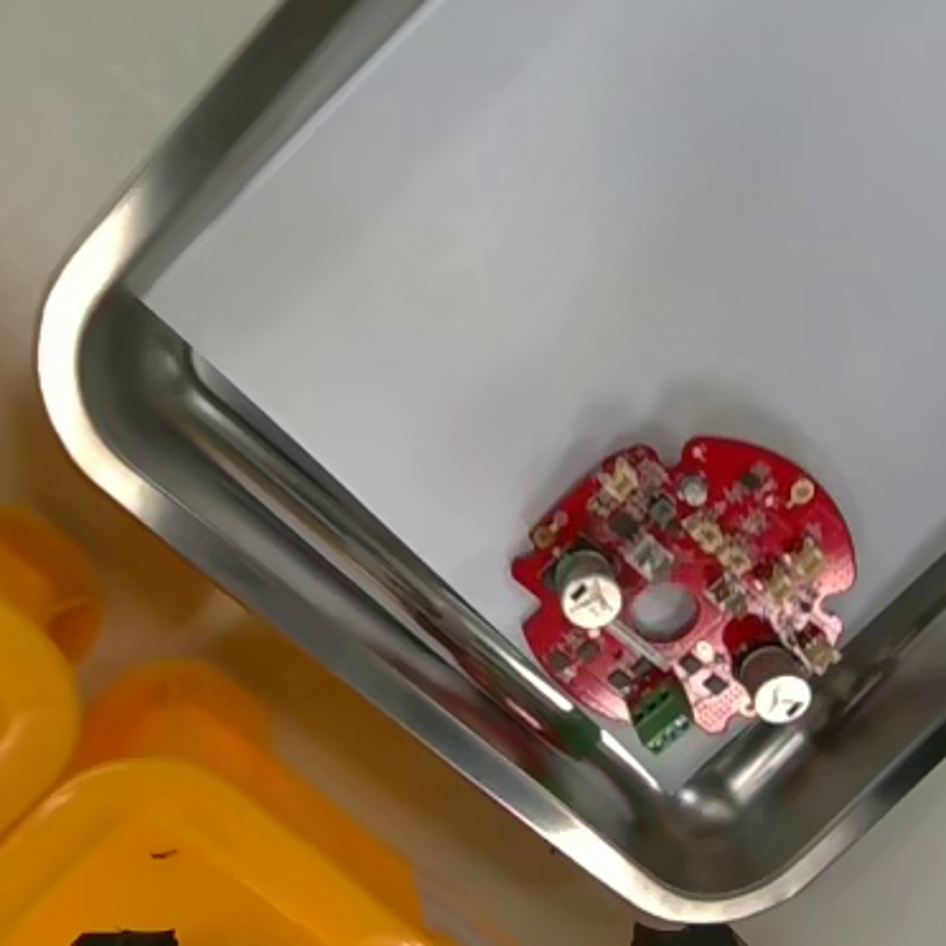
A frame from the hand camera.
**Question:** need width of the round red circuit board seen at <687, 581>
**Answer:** approximately 9.2 cm

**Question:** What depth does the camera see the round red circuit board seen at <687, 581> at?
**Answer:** approximately 27.5 cm

